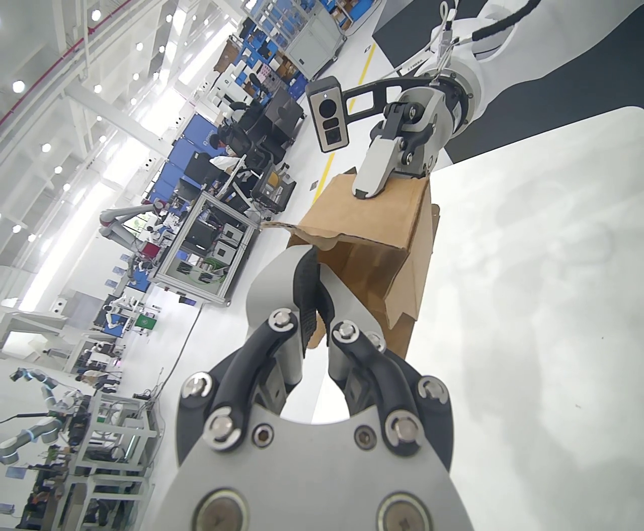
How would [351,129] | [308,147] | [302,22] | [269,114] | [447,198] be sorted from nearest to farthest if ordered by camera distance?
[447,198] → [351,129] → [308,147] → [269,114] → [302,22]

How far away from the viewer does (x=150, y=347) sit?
5603mm

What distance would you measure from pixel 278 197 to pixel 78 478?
4272mm

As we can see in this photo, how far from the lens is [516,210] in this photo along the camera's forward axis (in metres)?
0.44

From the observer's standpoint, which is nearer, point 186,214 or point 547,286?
point 547,286

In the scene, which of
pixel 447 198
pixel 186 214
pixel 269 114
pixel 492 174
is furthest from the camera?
pixel 269 114

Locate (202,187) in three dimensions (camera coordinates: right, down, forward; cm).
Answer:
(-153.4, -110.4, 324.0)

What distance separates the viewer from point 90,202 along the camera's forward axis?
677.6 centimetres

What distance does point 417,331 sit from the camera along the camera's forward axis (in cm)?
48.5

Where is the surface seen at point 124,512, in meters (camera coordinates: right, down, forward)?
(-2.508, 3.213, 2.771)

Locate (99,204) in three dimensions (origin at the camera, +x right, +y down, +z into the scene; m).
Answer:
(-6.464, -1.920, 6.905)

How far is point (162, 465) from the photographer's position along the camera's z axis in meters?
2.58

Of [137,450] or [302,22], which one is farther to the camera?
[302,22]

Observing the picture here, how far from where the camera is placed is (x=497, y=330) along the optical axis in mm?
384

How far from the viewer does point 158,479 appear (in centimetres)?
252.3

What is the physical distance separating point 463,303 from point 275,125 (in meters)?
4.41

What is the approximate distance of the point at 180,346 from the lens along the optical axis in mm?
3815

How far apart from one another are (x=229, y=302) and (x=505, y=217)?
304.4cm

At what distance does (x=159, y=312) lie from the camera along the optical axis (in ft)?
21.68

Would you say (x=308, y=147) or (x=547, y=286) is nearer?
(x=547, y=286)

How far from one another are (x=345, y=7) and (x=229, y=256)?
621.4cm

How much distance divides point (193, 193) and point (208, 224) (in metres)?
0.53

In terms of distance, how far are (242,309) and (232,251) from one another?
82.7 centimetres
